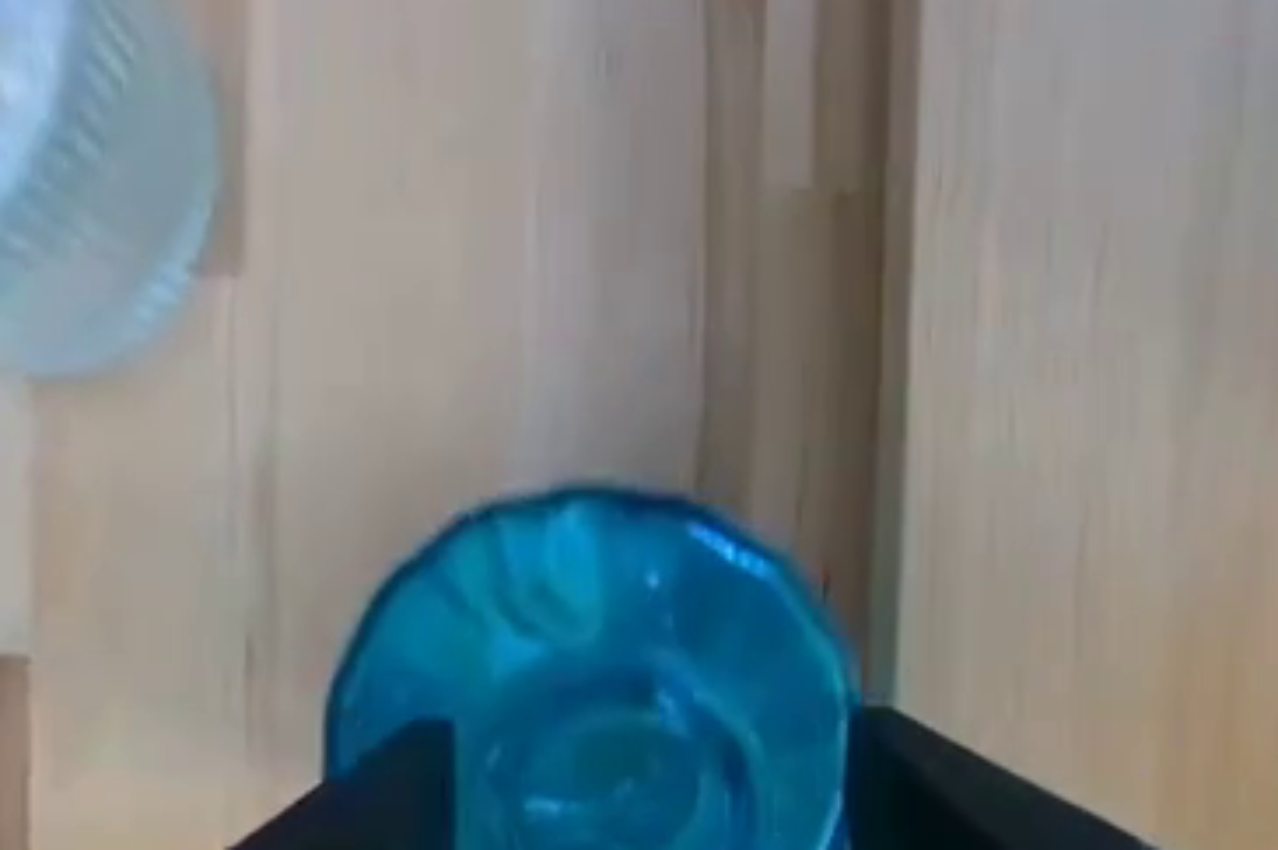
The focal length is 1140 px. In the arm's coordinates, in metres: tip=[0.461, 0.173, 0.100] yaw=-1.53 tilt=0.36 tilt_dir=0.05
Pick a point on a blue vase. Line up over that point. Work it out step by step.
Blue vase: pixel (596, 753)
Where the gripper would land: (655, 757)
Error right in the image ≈ -0.005 m
Error up in the image ≈ 0.000 m
Image right, in the arm's axes = (cos(yaw), sin(yaw)) = (cos(-1.53), sin(-1.53)) = (0.041, -0.999)
Image up, in the arm's axes = (-sin(yaw), cos(yaw)) = (0.999, 0.041)
Move = error right × image right + error up × image up = -0.005 × (0.041, -0.999) + 0.000 × (0.999, 0.041) = (0.000, 0.005) m
New position = tip + move = (0.461, 0.173) + (0.000, 0.005) = (0.461, 0.178) m
Length of the move = √(0.000² + 0.005²) = 0.005 m
Lined up before the move (within 0.02 m)? 0.005 < 0.02, so yes
